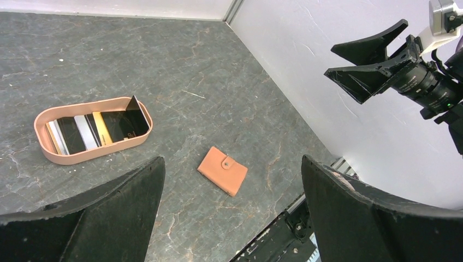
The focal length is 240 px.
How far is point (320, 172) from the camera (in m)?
0.114
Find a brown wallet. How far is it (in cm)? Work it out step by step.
Position in the image: (224, 171)
Opposite edges: (204, 158), (241, 183)
Size in the image = sqrt((241 - 204)**2 + (183 - 158)**2) = 45 px
Real size ~ 10.4 cm
Depth = focal length * real size / size in the image = 240 * 10.4 / 45 = 55.5 cm
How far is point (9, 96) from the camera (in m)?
0.424
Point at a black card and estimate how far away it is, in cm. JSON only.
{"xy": [66, 122], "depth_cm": 43.4}
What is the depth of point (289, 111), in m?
0.845
